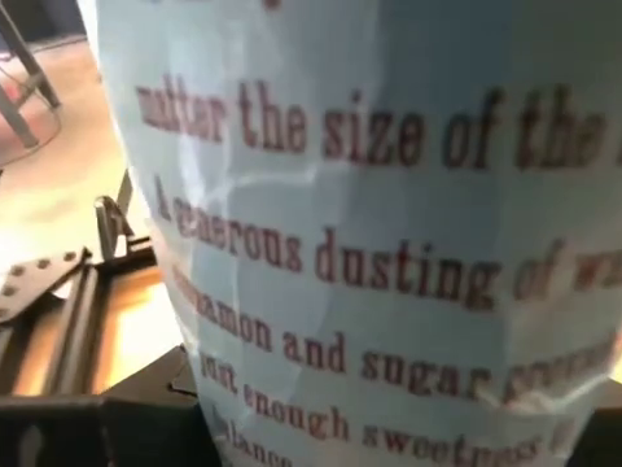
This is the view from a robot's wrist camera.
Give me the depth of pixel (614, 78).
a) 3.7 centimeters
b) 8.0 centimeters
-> a) 3.7 centimeters
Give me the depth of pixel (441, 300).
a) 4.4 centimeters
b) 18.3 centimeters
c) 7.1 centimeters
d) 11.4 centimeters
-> a) 4.4 centimeters
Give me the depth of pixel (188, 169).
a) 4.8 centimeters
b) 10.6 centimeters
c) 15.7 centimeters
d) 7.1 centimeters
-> a) 4.8 centimeters
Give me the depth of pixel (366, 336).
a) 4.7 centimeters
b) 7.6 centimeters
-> a) 4.7 centimeters
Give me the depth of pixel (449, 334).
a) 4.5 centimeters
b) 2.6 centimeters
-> a) 4.5 centimeters
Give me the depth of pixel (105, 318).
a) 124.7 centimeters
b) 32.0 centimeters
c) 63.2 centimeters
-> b) 32.0 centimeters
